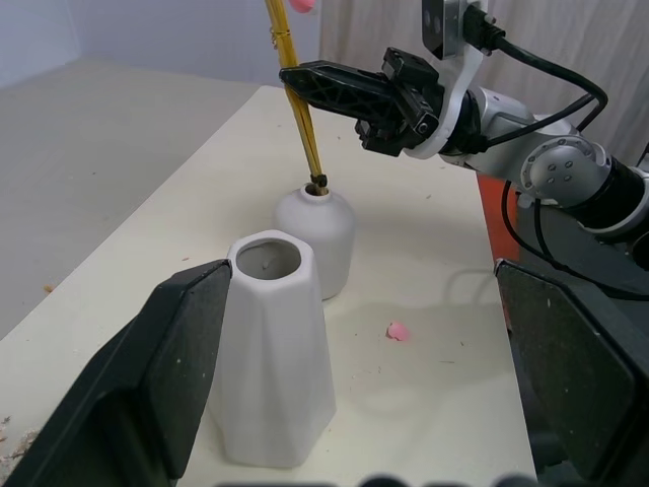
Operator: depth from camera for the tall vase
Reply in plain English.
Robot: The distance from the camera to the tall vase is 18.9cm.
